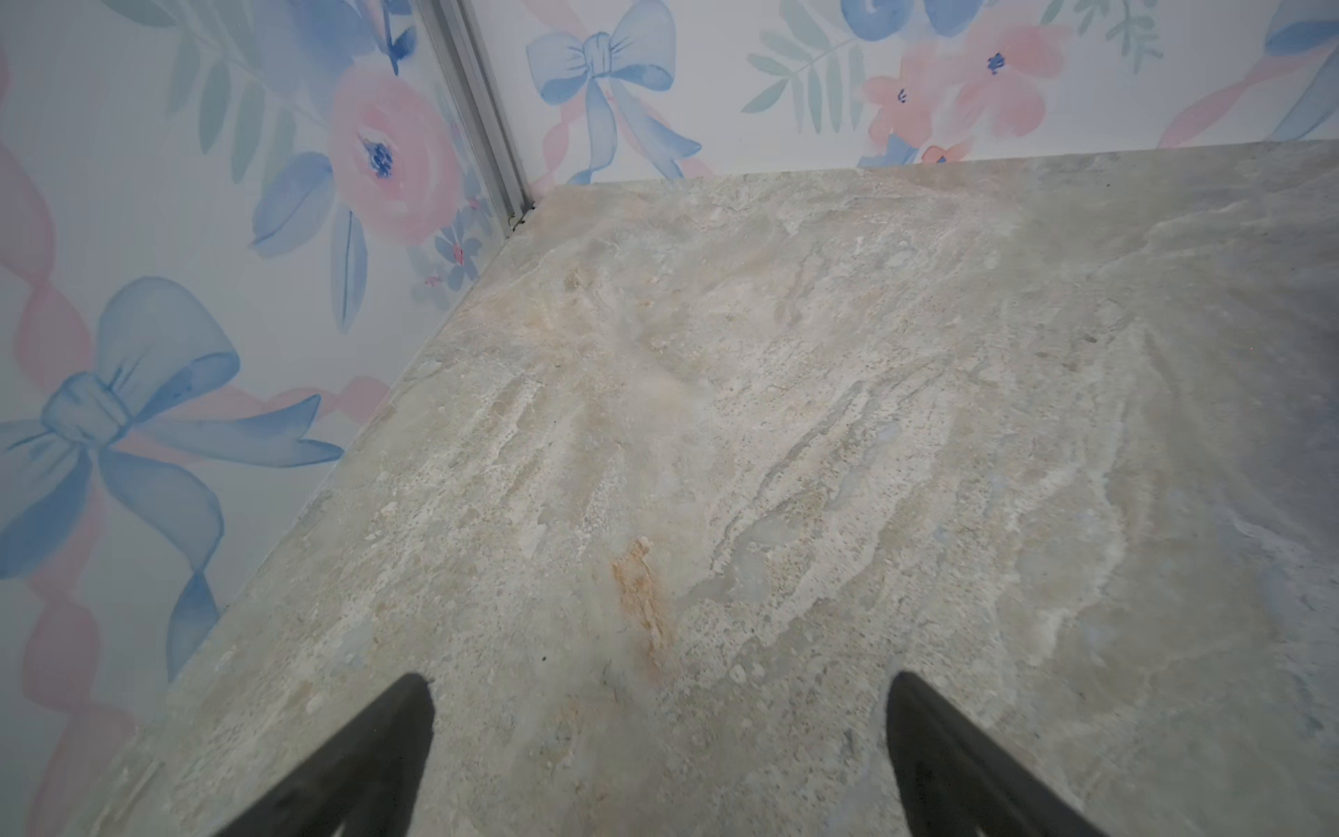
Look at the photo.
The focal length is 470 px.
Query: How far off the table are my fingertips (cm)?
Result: 8.3cm
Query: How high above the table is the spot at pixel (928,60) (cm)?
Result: 6.9cm
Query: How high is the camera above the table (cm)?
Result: 18.4cm
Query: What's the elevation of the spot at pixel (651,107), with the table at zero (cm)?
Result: 6.3cm
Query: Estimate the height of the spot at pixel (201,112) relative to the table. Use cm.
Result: 15.3cm
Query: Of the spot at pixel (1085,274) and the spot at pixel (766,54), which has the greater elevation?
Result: the spot at pixel (766,54)
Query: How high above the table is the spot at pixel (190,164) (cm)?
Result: 13.7cm
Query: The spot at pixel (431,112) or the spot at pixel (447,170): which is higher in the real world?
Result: the spot at pixel (431,112)
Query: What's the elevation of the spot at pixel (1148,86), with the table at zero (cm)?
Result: 3.5cm
